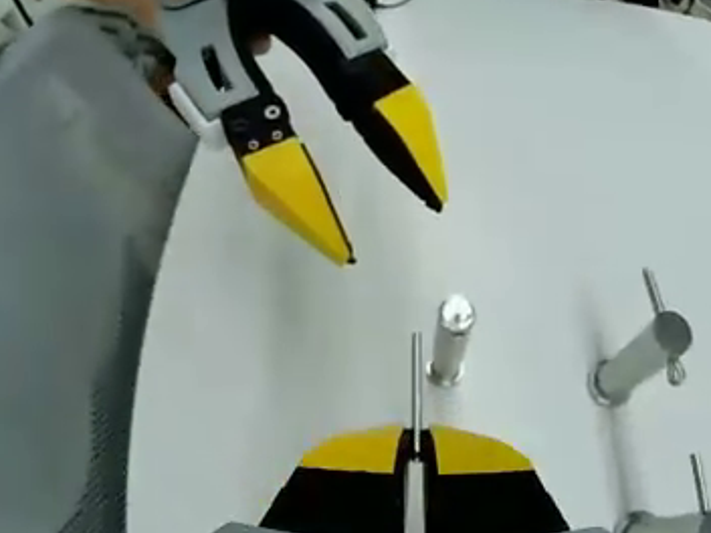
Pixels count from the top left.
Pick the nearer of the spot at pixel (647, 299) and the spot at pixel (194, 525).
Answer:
The spot at pixel (194, 525)
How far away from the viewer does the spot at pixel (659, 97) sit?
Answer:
~12.0 inches
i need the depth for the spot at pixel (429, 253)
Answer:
~9.3 inches
